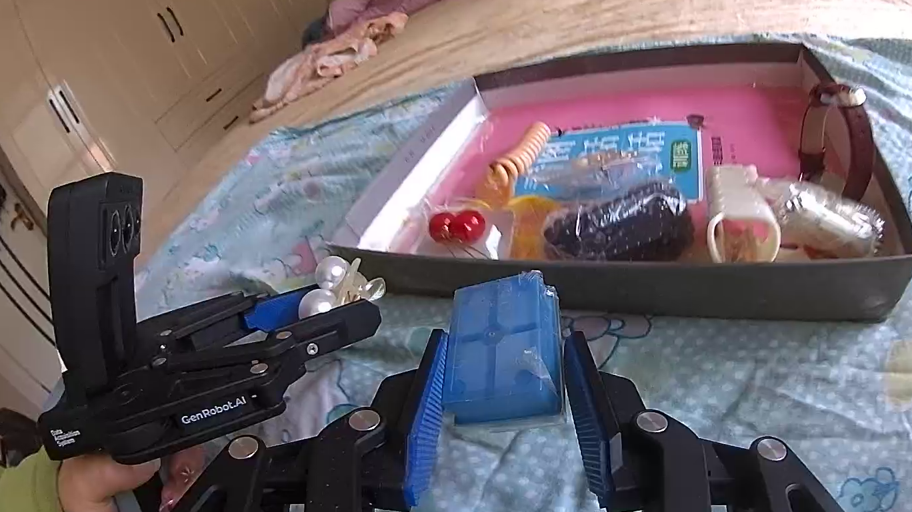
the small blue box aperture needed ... 3.2 cm
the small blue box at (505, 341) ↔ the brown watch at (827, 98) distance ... 16.4 cm
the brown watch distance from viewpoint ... 12.7 cm
